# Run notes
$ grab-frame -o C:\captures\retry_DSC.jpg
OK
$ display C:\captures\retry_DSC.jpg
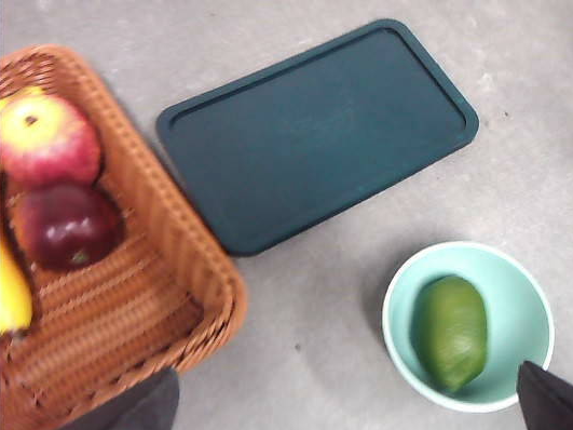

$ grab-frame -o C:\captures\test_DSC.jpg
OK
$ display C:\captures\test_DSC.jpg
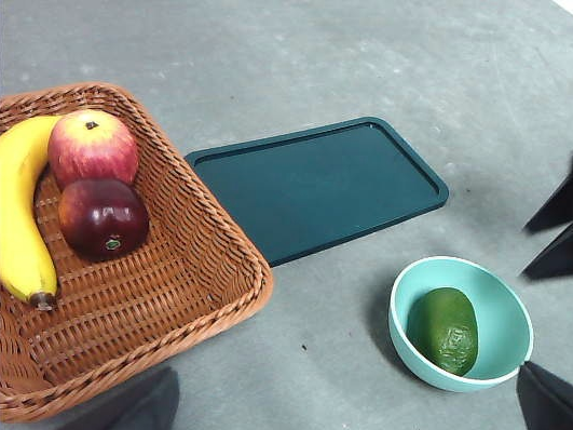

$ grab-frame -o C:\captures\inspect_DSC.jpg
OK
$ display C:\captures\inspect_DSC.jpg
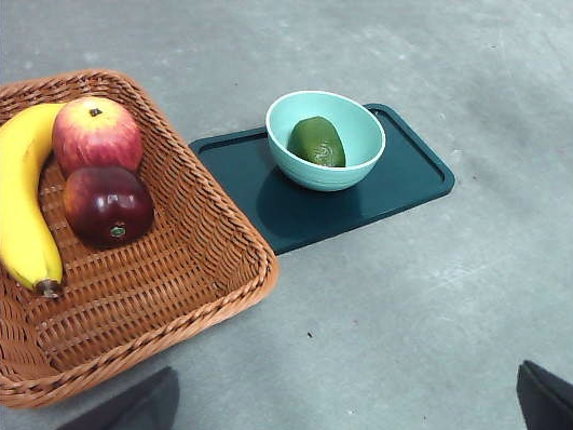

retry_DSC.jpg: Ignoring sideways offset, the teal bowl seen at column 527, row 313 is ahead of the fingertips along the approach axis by 8.6 inches.
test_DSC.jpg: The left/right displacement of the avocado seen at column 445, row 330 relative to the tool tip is 2.9 inches right.
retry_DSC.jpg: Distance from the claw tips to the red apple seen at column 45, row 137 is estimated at 13.0 inches.
